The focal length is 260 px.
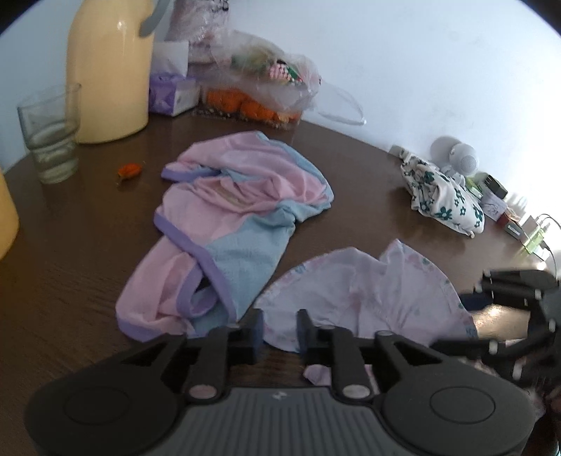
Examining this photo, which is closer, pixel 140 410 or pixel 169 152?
pixel 140 410

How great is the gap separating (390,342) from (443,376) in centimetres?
2.9

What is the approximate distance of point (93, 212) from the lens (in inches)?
8.31

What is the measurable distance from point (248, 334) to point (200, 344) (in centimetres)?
2.2

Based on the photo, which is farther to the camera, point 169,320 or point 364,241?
point 364,241

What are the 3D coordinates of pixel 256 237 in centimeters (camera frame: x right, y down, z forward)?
(-2.1, -1.3, 23.0)

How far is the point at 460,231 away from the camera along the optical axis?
0.391 metres

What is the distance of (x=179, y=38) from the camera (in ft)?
1.138

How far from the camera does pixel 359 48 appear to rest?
42.4 centimetres

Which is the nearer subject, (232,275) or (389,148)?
(232,275)

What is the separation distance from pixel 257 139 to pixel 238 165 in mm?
99

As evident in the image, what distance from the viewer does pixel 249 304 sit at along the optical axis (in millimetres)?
194

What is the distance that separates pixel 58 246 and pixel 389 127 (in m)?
0.666

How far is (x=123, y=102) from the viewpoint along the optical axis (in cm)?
27.7

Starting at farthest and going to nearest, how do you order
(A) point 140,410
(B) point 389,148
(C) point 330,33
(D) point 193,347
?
(B) point 389,148
(C) point 330,33
(D) point 193,347
(A) point 140,410

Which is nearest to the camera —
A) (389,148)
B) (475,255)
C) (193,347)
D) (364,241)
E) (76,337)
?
(193,347)

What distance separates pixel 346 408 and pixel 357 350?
34 mm

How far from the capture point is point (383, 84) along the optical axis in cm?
47.3

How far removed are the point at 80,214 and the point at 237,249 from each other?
0.172 m

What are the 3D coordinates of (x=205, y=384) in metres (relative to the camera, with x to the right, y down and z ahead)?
(-0.020, 0.034, 0.060)

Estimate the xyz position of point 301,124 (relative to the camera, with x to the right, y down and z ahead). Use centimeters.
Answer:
(4.6, -28.0, 52.0)

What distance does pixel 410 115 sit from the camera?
509 mm

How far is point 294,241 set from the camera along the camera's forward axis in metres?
0.258
